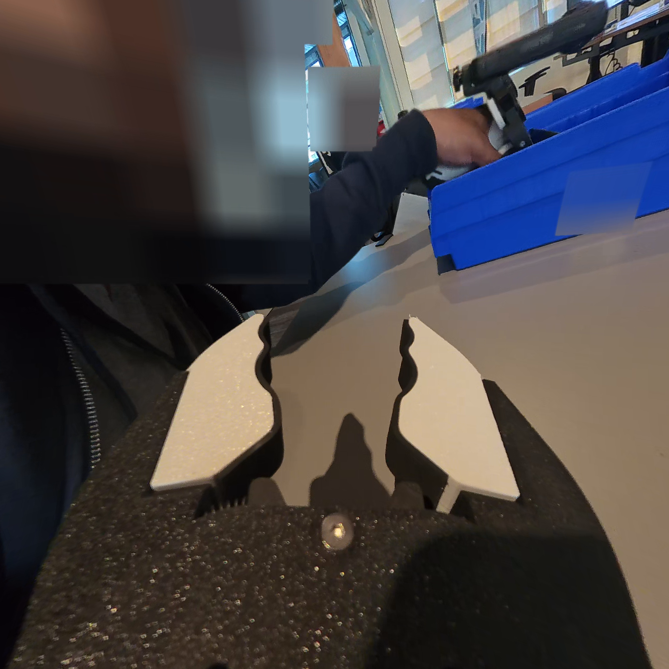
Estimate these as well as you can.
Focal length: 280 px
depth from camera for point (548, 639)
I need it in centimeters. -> about 4.0cm
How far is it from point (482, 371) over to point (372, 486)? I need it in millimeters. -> about 115mm
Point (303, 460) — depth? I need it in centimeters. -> about 21.7cm
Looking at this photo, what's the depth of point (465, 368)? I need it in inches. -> about 3.8in
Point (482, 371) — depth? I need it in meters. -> about 0.209m
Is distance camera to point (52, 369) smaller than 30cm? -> yes
